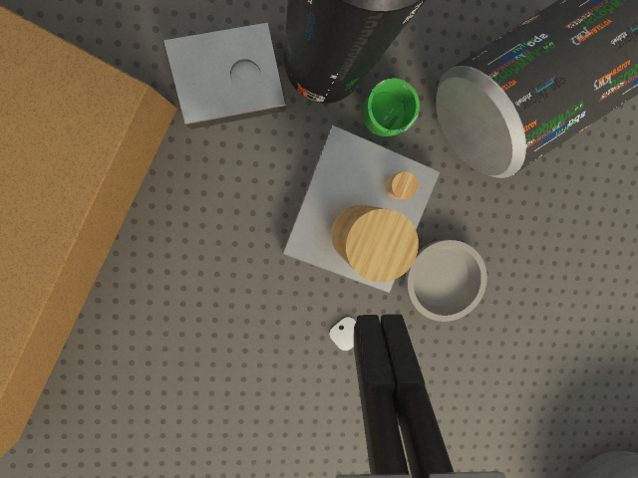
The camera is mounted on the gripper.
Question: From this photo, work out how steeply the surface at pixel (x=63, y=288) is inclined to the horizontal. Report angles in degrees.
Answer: 90°

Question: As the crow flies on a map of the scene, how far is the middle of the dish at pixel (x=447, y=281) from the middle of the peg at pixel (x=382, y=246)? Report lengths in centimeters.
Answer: 7 centimetres

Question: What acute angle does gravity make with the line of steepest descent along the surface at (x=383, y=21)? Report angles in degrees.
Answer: 0°

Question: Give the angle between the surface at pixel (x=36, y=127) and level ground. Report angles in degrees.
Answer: 0°

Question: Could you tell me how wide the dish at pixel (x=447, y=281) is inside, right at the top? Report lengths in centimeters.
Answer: 5 centimetres

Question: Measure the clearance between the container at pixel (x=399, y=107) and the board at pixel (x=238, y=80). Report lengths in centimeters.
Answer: 5 centimetres

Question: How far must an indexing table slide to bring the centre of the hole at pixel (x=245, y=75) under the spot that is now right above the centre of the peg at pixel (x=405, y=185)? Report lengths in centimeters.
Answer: 12 centimetres

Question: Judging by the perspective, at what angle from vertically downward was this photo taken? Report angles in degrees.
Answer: 10°

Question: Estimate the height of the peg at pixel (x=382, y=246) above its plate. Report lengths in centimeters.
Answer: 5 centimetres

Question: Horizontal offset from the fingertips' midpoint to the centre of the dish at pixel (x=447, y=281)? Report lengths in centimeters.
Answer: 8 centimetres

